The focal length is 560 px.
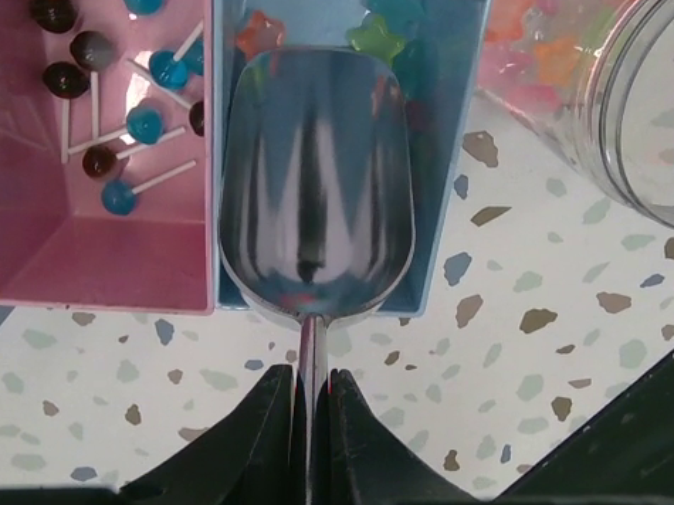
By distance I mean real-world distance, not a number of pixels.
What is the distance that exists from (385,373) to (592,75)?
0.203m

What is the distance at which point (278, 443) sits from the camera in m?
0.104

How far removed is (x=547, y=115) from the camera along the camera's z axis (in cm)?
23.7

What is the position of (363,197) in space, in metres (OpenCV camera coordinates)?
(0.007, -0.014, 0.144)

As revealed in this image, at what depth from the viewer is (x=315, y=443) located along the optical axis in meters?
0.113

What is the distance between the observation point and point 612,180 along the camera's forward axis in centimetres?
12.8

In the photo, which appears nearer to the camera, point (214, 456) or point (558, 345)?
point (214, 456)

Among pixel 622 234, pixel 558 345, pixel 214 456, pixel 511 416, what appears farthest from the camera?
pixel 511 416

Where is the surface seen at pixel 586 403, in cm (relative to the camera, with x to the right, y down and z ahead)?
(14.6, 8.9, 31.7)

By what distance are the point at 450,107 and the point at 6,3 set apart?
0.474 feet

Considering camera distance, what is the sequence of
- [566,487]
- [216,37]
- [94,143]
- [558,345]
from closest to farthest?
[216,37] → [94,143] → [558,345] → [566,487]

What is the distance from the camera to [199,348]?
28.4 centimetres

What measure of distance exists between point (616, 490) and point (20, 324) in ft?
1.204

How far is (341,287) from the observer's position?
0.140 meters

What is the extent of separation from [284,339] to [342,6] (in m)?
0.158

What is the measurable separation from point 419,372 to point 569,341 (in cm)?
8.3

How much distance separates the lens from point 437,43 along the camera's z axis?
0.198 m

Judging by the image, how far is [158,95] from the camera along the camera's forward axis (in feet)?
0.728

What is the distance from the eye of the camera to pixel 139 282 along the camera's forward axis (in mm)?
195

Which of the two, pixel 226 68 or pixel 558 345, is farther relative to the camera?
pixel 558 345

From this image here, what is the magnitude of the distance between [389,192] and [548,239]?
0.147m

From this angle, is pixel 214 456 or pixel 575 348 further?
pixel 575 348

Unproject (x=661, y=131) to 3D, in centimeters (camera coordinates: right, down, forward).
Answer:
(14.3, -5.3, 24.4)
